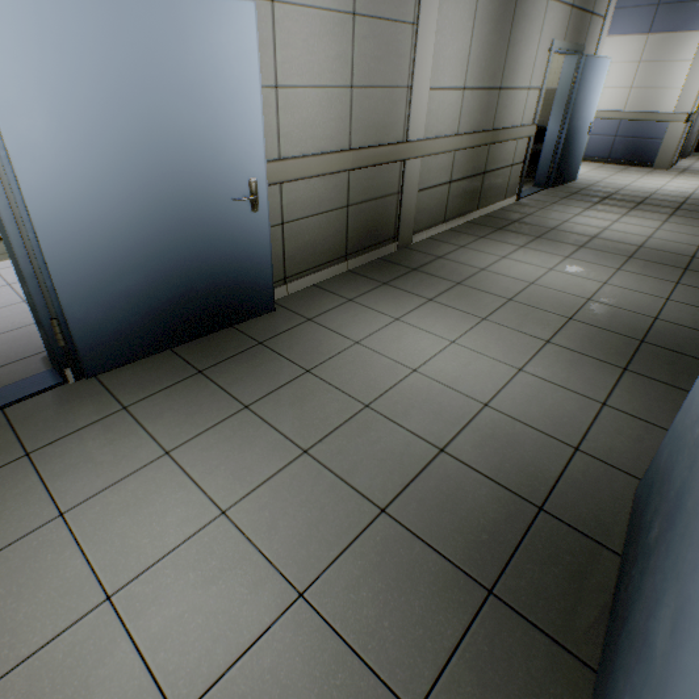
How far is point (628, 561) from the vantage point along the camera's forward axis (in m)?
1.60

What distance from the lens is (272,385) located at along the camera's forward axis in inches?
104

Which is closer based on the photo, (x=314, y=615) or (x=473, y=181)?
(x=314, y=615)

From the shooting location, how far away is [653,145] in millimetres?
9793

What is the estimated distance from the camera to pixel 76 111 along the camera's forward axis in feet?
6.41

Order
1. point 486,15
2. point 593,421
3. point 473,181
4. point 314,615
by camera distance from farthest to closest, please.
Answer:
point 473,181, point 486,15, point 593,421, point 314,615

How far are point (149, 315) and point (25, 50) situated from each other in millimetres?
1457

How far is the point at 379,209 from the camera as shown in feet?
14.1

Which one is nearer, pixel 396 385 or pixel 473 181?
pixel 396 385

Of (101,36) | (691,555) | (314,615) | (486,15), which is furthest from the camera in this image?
(486,15)

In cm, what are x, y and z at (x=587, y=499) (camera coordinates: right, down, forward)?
(108, 68, 203)

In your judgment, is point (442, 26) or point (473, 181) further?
point (473, 181)

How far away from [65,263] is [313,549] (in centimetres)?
196

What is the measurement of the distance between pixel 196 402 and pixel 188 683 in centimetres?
140

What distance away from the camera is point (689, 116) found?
9.20m

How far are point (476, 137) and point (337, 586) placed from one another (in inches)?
206

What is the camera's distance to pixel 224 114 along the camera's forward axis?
96.9 inches

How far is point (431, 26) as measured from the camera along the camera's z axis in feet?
12.5

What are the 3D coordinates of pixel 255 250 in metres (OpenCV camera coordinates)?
(-0.70, -0.74, 3.03)

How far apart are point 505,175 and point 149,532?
21.3 ft

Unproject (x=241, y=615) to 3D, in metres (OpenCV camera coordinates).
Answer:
(-0.39, 0.95, 1.53)

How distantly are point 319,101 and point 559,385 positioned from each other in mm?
2713

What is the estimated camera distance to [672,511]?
132cm
